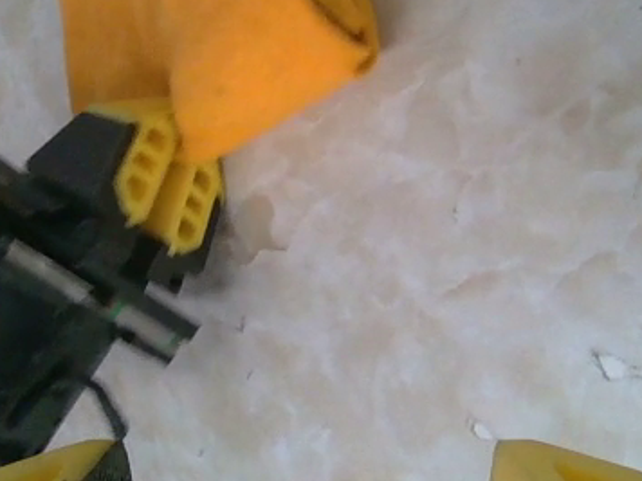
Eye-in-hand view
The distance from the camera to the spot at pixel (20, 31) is 466 millimeters.
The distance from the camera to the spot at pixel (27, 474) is 81 millimeters.
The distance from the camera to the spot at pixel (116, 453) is 90 millimeters.
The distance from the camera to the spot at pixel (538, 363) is 207 millimeters.
